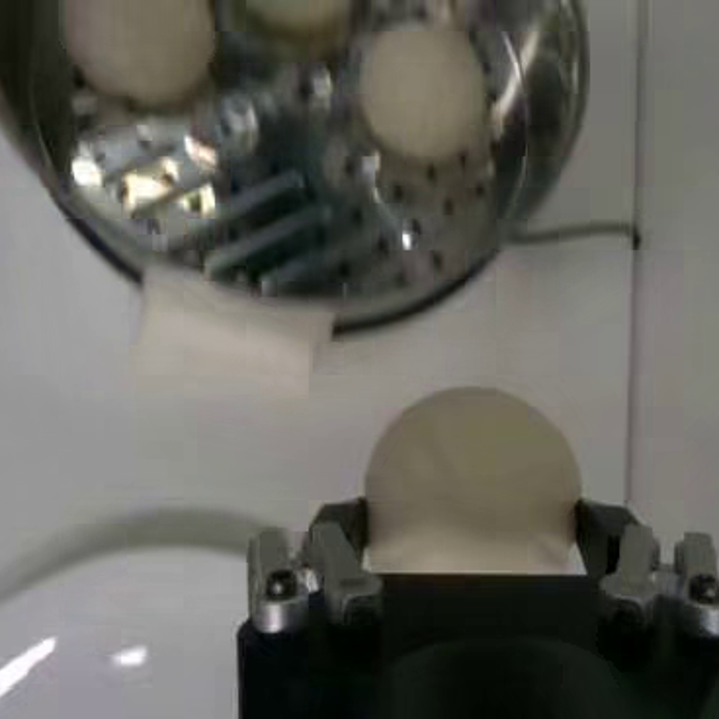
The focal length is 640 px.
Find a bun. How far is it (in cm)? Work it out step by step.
Position in the image: (469, 475)
Edges: (366, 479), (581, 479)
Apparent size = 581 - 366 = 215 px
Actual size ≈ 7.8 cm
Distance = focal length * actual size / apparent size = 640 * 7.8 / 215 = 23.2 cm
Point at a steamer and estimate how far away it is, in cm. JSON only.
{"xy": [540, 79], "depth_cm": 36.0}
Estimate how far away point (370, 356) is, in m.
0.51
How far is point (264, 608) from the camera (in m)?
0.14
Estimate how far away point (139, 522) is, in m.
0.45
